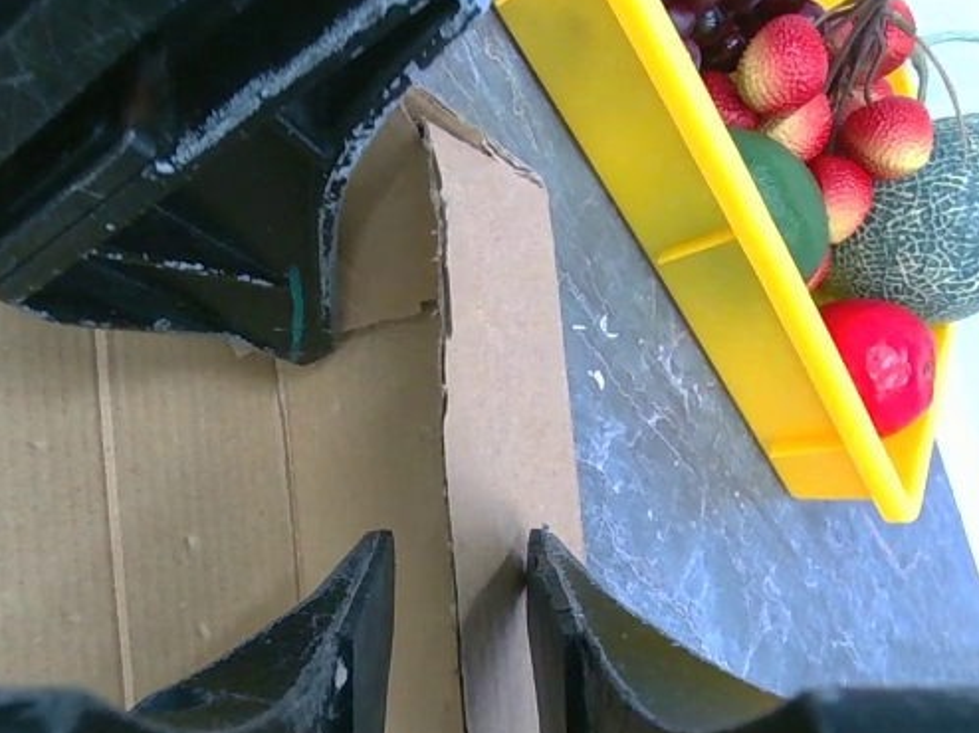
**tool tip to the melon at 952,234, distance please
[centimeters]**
The melon at 952,234 is 36.6 cm away.

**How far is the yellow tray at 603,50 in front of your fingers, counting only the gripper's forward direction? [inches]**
8.5 in in the pointing direction.

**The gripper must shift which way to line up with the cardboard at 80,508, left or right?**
From what I can see, left.

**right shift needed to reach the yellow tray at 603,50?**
Yes

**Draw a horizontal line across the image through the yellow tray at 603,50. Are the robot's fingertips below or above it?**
In the image, the robot's fingertips are below the yellow tray at 603,50.

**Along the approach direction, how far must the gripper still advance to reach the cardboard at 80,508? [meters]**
It's 0.028 m.

